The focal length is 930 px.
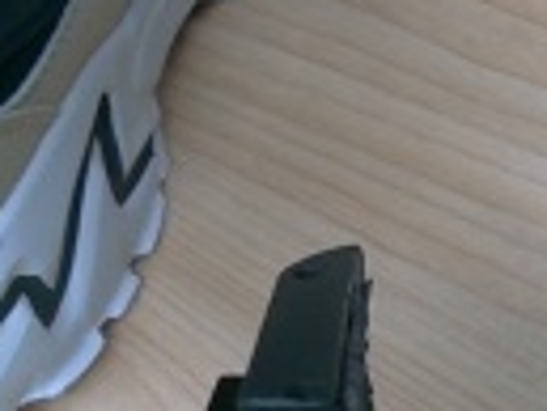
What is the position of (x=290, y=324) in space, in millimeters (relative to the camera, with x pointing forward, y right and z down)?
(89, 2, 11)

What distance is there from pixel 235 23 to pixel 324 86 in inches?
1.03

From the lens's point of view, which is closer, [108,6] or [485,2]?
[108,6]

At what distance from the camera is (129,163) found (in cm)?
18.7

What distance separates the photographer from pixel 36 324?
172 mm

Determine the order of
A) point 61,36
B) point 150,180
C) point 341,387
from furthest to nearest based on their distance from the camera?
1. point 150,180
2. point 61,36
3. point 341,387

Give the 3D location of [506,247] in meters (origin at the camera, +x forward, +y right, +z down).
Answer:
(0.177, 0.046, 0.008)

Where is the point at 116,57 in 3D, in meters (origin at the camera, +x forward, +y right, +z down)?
(0.178, -0.028, -0.027)

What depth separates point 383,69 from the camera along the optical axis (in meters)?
0.20

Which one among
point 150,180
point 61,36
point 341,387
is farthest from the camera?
point 150,180

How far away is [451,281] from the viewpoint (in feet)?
0.58

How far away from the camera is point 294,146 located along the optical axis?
0.20 metres

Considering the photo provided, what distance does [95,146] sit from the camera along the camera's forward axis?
175 mm

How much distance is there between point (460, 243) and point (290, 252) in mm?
34

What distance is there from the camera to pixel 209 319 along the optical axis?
0.19 meters

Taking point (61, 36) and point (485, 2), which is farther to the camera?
point (485, 2)

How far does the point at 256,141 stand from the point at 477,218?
0.05 meters

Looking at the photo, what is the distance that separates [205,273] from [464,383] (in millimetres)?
57

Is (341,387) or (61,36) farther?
(61,36)

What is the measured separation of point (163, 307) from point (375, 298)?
43 mm

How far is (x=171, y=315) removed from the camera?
0.620 feet

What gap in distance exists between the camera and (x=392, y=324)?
0.18 m

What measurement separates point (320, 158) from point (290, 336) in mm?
110
